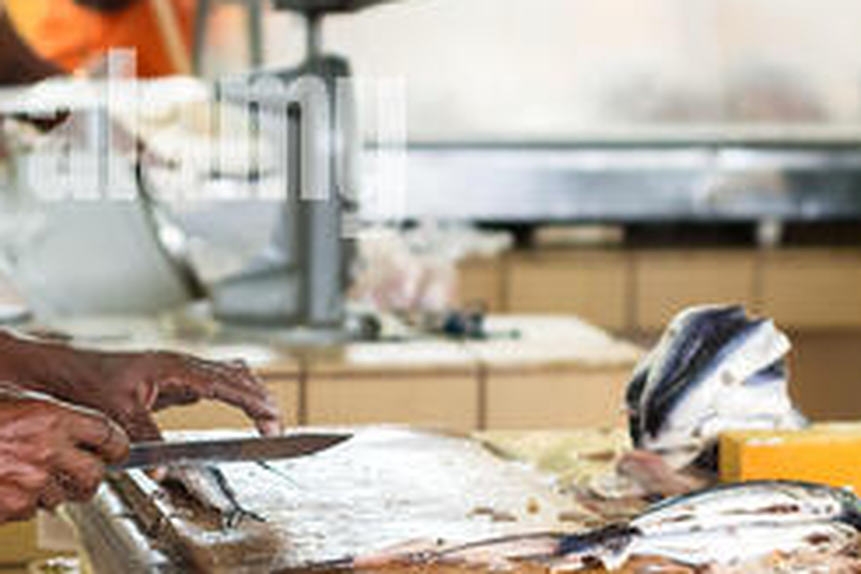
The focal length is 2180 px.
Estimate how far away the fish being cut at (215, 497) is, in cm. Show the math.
Opposite edges: (167, 468), (263, 522)
True size ~ 11.5 cm
Size in the image = sqrt((263 - 167)**2 + (522 - 468)**2) = 110 px
Distance = focal length * true size / size in the image = 2180 * 11.5 / 110 = 227.9 cm
